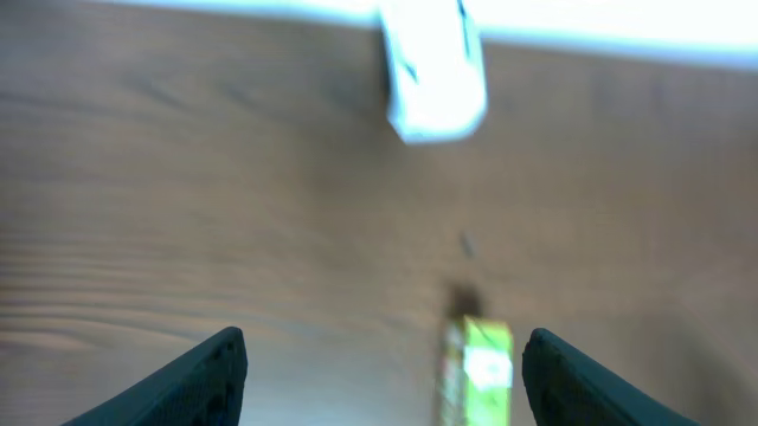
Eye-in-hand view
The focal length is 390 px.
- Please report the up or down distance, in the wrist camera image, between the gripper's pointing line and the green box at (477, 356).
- Moving 17.3 centimeters down aligns it.
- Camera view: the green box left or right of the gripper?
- Right, I think.
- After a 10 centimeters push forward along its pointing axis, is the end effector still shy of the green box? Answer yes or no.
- yes
